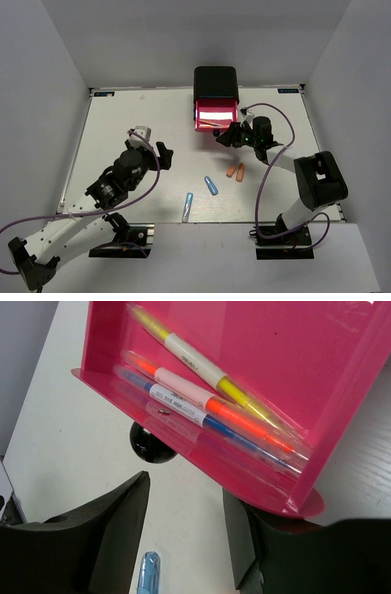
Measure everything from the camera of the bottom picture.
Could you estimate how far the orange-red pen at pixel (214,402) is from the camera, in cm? 11.9 centimeters
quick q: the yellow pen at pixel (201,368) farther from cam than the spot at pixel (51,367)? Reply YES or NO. NO
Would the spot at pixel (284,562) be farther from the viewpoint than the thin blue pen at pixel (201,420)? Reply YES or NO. NO
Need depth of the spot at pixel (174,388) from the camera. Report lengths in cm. 13.3 centimeters
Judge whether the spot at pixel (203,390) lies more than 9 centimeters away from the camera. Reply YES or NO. YES
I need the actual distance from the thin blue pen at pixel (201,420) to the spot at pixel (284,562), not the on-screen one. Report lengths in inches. 3.2 inches
